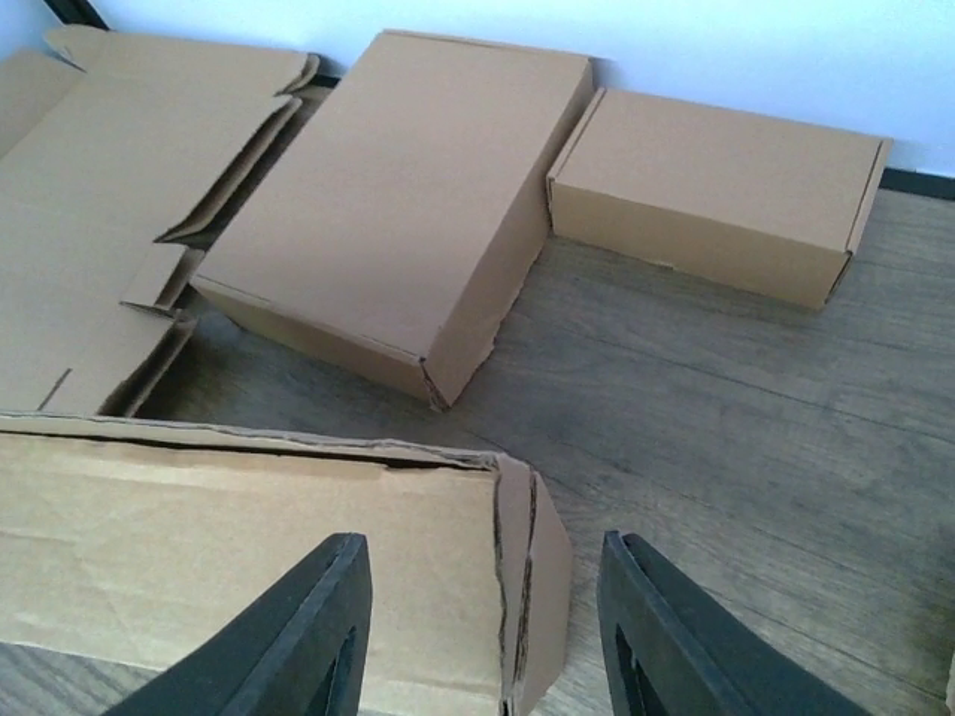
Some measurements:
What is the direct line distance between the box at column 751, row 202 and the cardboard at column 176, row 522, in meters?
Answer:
Around 0.332 m.
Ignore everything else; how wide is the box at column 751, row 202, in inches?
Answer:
I'd estimate 4.2 in.
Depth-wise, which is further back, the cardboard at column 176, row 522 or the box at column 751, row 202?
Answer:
The box is further.
